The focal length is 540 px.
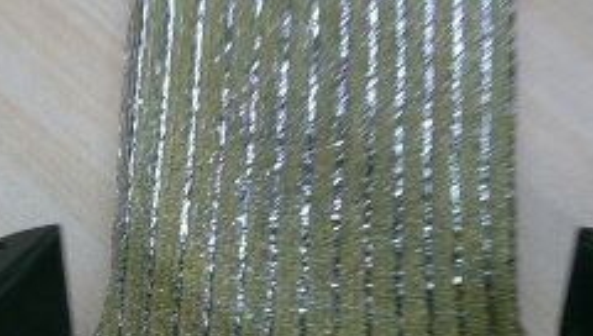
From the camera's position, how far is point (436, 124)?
0.136 meters

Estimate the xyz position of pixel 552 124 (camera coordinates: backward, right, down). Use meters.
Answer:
(-0.139, 0.064, -0.011)

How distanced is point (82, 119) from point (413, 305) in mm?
92

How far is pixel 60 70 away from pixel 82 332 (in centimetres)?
6.5

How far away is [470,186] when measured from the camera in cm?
13.3

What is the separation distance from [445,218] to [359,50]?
0.047 meters

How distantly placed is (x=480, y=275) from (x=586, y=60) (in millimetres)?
63

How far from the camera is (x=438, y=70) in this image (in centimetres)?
13.9

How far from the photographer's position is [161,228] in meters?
0.127

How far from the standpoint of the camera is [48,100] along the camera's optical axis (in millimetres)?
132

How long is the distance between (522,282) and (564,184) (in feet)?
0.089

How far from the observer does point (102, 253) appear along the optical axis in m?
0.125

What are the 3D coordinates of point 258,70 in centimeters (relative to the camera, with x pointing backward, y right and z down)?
(-13.6, -1.0, -2.4)

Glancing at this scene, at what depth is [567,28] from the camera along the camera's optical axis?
0.145m

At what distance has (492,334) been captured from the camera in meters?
0.125

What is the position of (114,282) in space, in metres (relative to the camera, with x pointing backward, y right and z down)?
(-0.123, -0.043, 0.027)

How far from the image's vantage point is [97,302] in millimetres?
122

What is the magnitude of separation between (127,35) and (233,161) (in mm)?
43
